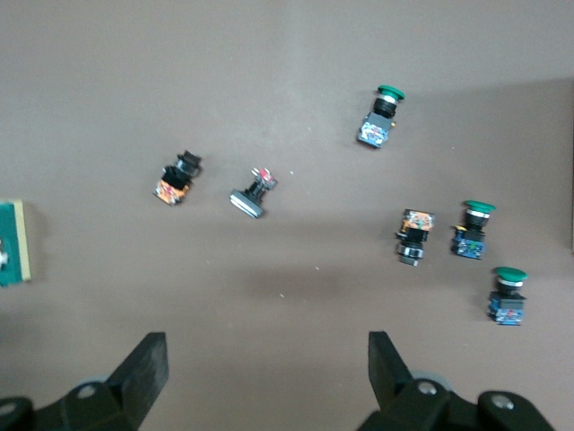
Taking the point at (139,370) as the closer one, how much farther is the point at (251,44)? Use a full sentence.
Compared with the point at (139,370), the point at (251,44) is farther from the lens by 0.352 metres.

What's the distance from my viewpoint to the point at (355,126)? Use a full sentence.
The estimated depth of the point at (355,126) from the camera is 0.485 metres.

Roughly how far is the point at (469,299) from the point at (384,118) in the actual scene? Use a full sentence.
The real-world distance between the point at (469,299) and the point at (384,118) is approximately 0.295 metres.

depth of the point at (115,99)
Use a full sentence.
Seen from the camera, the point at (115,99) lies at a depth of 0.489 metres.

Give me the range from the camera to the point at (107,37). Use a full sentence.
Seen from the camera, the point at (107,37) lies at a depth of 0.479 metres.

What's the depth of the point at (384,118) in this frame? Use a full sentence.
Along the camera's viewing axis, the point at (384,118) is 0.459 metres out.

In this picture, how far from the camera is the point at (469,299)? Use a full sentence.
By my estimate, the point at (469,299) is 0.513 metres from the camera.

